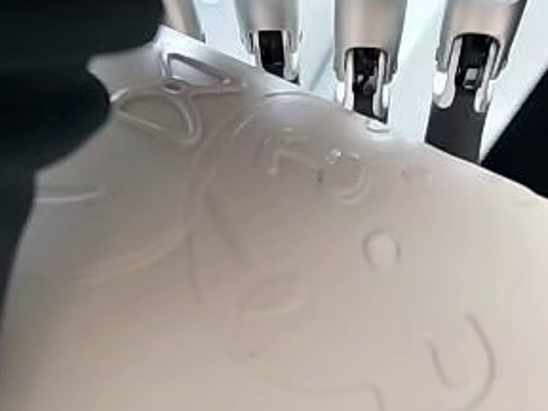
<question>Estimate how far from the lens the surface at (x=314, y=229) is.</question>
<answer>3.5 inches</answer>
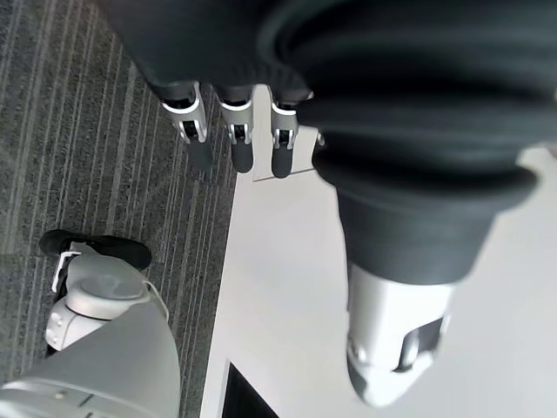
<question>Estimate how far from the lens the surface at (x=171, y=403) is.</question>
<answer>7.3 inches</answer>
